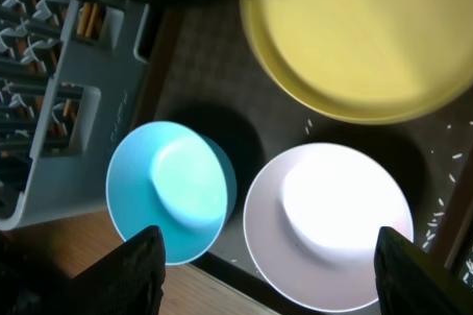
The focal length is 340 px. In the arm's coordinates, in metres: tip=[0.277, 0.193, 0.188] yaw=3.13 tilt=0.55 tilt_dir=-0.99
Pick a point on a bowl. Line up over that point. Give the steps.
Bowl: at (325, 196)
Where the gripper would land: (340, 181)
Gap right in the image: about -0.012 m
Gap up in the image: about -0.013 m
Image right, in the arm's axes = (cos(yaw), sin(yaw)) = (cos(3.13), sin(3.13)) = (-1.000, 0.012)
Image up, in the arm's axes = (-sin(yaw), cos(yaw)) = (-0.012, -1.000)
Move = gap right * image right + gap up * image up = -0.012 * (-1.000, 0.012) + (-0.013) * (-0.012, -1.000) = (0.012, 0.013) m
Goal = tip + move = (0.277, 0.193) + (0.012, 0.013) = (0.289, 0.206) m
Length of the move = sqrt(0.012^2 + 0.013^2) = 0.018 m
Already lined up (within 0.02 m)? 0.018 < 0.02, so yes
